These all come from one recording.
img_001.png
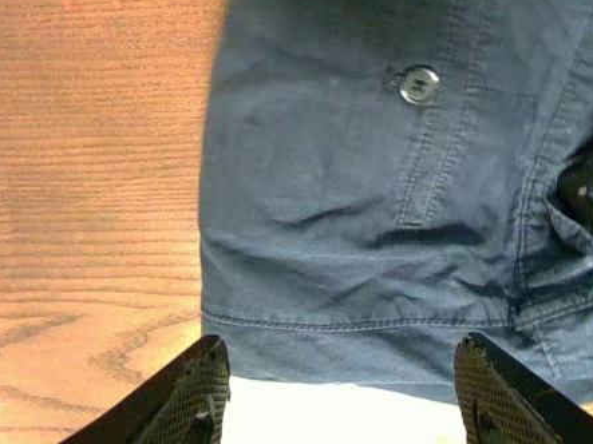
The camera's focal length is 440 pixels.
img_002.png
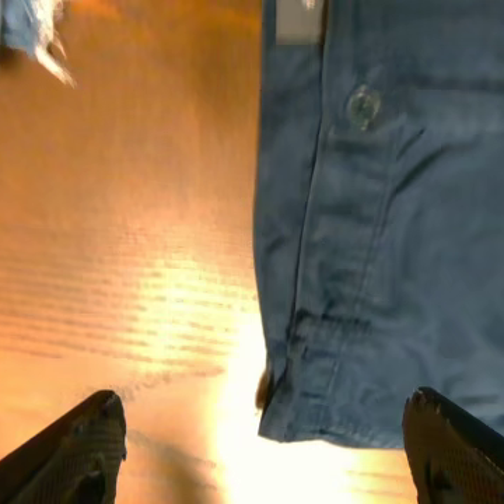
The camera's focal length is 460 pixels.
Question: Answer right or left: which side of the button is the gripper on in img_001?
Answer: left

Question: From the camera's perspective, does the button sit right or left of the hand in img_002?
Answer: right

